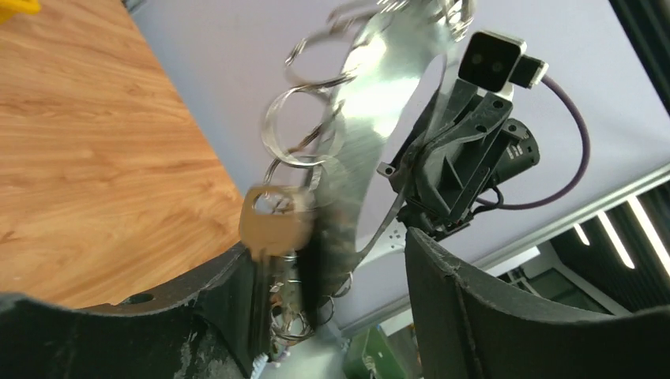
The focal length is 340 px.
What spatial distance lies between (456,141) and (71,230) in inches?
17.43

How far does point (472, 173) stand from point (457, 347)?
7.54 inches

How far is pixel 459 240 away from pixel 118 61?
0.846 m

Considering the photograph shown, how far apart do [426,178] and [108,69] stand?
67.9 cm

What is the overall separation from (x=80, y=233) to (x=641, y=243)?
15.940ft

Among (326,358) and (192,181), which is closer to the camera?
(192,181)

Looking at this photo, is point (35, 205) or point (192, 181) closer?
point (35, 205)

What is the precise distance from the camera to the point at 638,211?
3.223 meters

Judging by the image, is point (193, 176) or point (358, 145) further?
point (193, 176)

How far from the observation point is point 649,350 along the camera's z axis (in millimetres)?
37

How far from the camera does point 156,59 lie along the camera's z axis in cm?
87.8

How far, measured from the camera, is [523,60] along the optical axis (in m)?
0.274

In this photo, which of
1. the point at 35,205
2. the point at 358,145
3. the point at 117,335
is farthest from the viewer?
the point at 35,205

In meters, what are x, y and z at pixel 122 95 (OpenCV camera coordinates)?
(-0.405, -0.181, 0.628)

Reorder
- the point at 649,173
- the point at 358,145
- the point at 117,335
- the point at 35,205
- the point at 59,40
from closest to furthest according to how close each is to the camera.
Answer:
the point at 117,335
the point at 358,145
the point at 35,205
the point at 59,40
the point at 649,173

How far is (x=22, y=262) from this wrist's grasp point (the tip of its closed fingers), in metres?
0.375

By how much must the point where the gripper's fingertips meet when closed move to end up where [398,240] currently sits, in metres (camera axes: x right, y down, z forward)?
(0.105, 0.068, 0.466)

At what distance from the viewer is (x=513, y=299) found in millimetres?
80

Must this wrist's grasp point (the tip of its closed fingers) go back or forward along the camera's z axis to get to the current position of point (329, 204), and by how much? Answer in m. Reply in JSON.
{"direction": "back", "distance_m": 0.031}

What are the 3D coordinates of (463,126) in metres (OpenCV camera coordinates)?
(0.086, -0.046, 0.239)

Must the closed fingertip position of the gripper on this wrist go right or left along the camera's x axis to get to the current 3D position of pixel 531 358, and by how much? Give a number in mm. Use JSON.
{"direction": "right", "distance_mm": 32}

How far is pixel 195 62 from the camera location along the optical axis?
0.869 m

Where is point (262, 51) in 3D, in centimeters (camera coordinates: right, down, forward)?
(-19.5, -35.1, 84.6)

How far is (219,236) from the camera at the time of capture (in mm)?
664

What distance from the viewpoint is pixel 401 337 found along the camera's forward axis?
15.056 ft

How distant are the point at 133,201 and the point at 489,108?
503 millimetres

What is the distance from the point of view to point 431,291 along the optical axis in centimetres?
10.9
